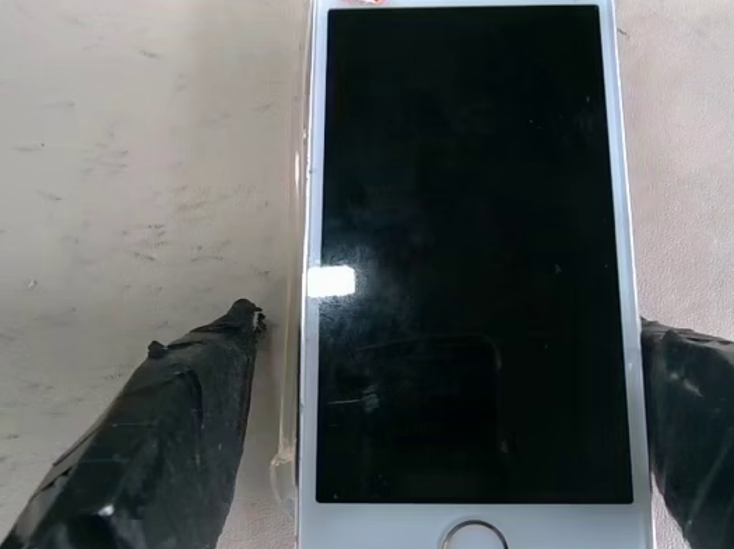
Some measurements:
Can you measure the spot at (524, 85) to the spot at (615, 133) (m)?
0.017
I want to know how far the spot at (459, 116) is from the camera. Give it in m.
0.093
Is the spot at (202, 273) less than 0.081 metres away from where the picture was taken? Return a boolean.
false
Estimate the camera's range to the spot at (615, 133). Give it in m.
0.090
what is distance between the spot at (698, 129) and the spot at (202, 273)
Give it in m.
0.101
need distance the spot at (459, 116) to the spot at (164, 215)
Give it in m.
0.059
Tell me how far into the scene the spot at (698, 129) sits, measured from the camera. Give it in m.
0.108
Looking at this photo, what's the depth of the spot at (164, 215) (m)?
0.108
